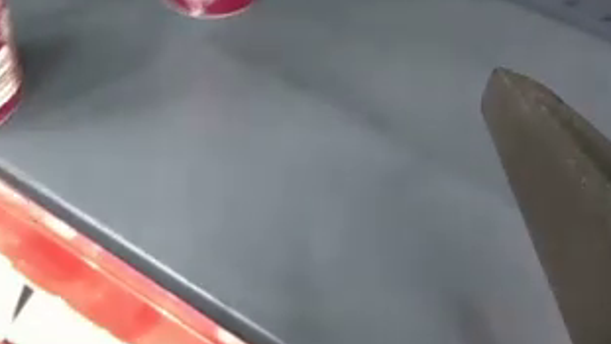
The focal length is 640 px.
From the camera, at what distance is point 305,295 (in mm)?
298

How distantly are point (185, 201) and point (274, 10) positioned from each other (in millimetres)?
153

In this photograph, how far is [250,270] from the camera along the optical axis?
0.298 metres

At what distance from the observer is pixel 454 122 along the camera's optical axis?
0.378 meters

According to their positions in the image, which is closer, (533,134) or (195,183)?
(533,134)

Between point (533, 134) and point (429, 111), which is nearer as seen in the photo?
point (533, 134)

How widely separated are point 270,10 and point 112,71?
11.1cm

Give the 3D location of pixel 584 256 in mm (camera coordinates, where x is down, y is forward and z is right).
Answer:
(12, 103, 39)

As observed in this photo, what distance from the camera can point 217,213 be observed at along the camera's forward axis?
31.2cm

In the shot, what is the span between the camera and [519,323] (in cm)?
31.5

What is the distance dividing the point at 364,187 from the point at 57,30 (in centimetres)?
19.8

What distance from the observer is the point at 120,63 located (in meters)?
0.355

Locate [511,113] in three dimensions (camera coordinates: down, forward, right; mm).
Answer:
(-11, 120, 35)

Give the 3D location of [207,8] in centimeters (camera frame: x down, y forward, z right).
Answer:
(-9.9, 38.5, -6.0)

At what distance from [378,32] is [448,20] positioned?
0.051 metres

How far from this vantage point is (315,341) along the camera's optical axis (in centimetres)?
28.7

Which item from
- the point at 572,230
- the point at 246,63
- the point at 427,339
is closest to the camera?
the point at 572,230

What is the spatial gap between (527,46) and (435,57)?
0.213 ft

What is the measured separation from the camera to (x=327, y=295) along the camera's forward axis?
300 millimetres

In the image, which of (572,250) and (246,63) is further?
(246,63)

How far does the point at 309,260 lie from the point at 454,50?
0.181 m

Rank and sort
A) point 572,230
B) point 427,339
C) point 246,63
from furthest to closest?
point 246,63 > point 427,339 > point 572,230

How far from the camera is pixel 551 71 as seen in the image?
42.1cm
